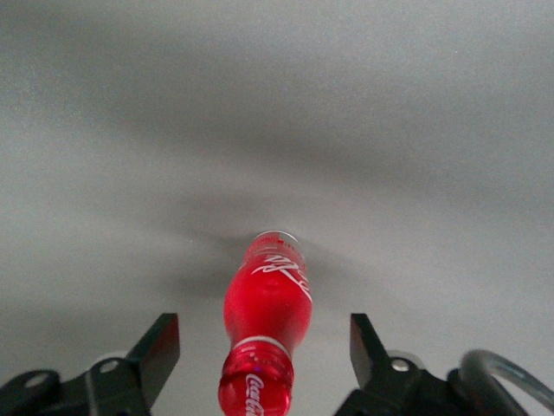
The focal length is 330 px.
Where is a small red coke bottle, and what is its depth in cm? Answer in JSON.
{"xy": [264, 325], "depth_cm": 14.1}
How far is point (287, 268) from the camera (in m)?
0.182
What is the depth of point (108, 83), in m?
0.279
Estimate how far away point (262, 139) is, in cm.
28.6
